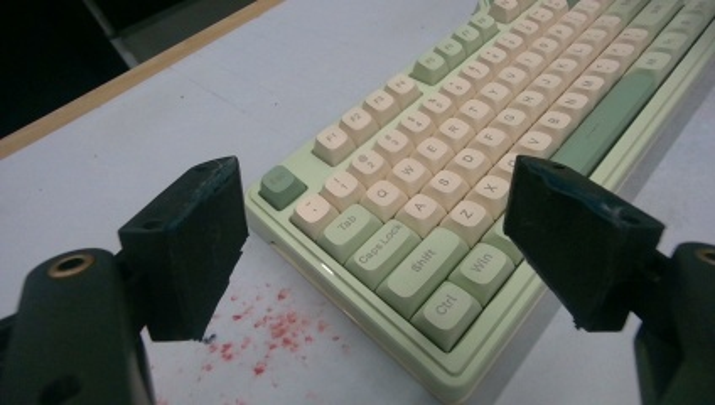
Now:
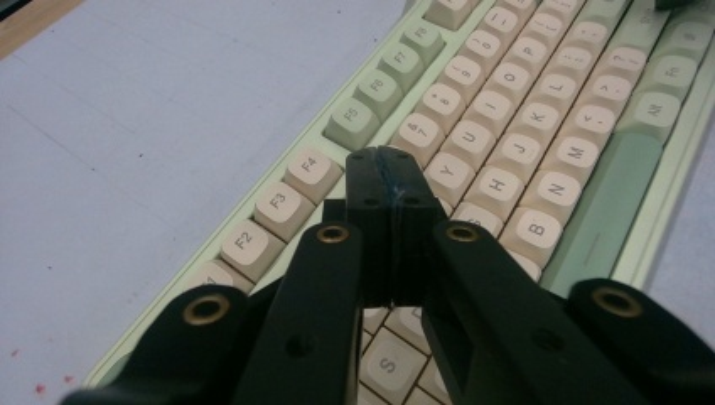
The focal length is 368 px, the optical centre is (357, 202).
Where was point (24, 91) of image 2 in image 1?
[201, 72]
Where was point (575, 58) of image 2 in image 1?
[594, 35]
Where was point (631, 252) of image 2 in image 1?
[625, 139]
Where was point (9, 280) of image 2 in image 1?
[187, 166]
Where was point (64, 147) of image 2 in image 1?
[225, 100]
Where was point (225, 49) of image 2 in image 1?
[338, 48]
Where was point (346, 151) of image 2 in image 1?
[424, 84]
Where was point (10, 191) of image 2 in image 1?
[190, 122]
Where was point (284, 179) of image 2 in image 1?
[384, 89]
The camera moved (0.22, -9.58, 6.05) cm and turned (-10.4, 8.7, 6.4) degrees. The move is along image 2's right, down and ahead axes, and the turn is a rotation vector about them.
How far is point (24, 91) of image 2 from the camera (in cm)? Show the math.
Same point in image 1: (201, 72)
Lens distortion: small
With the camera's turn undone = (201, 72) rotated by (10.4, -8.7, -6.4) degrees = (91, 0)
Disparity in y = 0 − 91 = -91 px
Pixels from centre = 0 − 202 = -202 px
Depth = (focal length × move down − pixels from centre × move ahead) ÷ disparity = (368 × (-9.58) − (-202) × 6.05) ÷ (-91) = (-3525.44 − (-1222.1)) ÷ (-91) = -2303.34 ÷ (-91) = 25.3 cm
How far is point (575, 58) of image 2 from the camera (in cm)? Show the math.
Same point in image 1: (594, 35)
Lens distortion: small
With the camera's turn undone = (594, 35) rotated by (10.4, -8.7, -6.4) degrees = (518, -60)
Disparity in y = -60 − 58 = -118 px
Pixels from centre = -60 − 202 = -262 px
Depth = (focal length × move down − pixels from centre × move ahead) ÷ disparity = (368 × (-9.58) − (-262) × 6.05) ÷ (-118) = (-3525.44 − (-1585.1)) ÷ (-118) = -1940.34 ÷ (-118) = 16.4 cm
